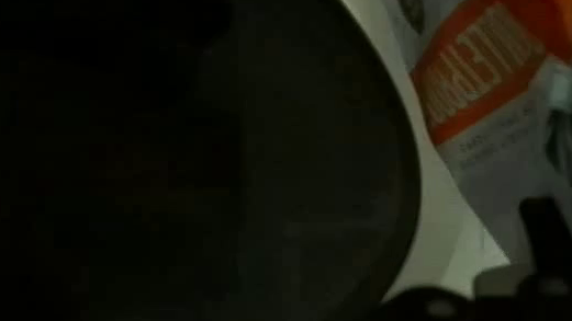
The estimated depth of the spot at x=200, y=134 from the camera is 220 mm.
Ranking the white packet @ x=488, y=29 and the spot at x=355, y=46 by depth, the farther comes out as the spot at x=355, y=46.
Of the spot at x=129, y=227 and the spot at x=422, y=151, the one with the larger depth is the spot at x=422, y=151.
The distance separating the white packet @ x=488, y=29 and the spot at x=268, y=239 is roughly 100 mm.
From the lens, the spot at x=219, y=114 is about 226 mm away.
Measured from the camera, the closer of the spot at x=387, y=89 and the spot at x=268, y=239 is the spot at x=268, y=239.
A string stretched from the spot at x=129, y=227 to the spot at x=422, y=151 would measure 126 mm.
